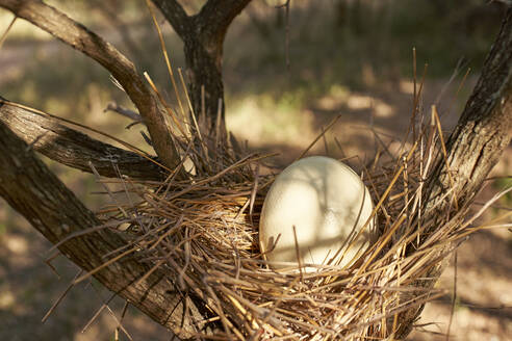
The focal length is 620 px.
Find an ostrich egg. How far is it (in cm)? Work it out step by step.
Position in the image: (315, 215)
Edges: (263, 254), (362, 182)
Span in pixels = sqrt((362 - 263)**2 + (254 - 182)**2) = 122 px
True span ~ 14.0 cm
Depth = focal length * true span / span in pixels = 620 * 14.0 / 122 = 71.1 cm
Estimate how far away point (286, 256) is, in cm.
70.7
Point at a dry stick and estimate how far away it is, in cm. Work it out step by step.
Position in the image: (444, 153)
Edges: (433, 105), (457, 210)
Span in pixels = sqrt((457 - 433)**2 + (210 - 105)**2) = 108 px
True span ~ 10.5 cm
Depth = focal length * true span / span in pixels = 620 * 10.5 / 108 = 60.3 cm
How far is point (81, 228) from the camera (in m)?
0.549
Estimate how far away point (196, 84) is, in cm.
88.6
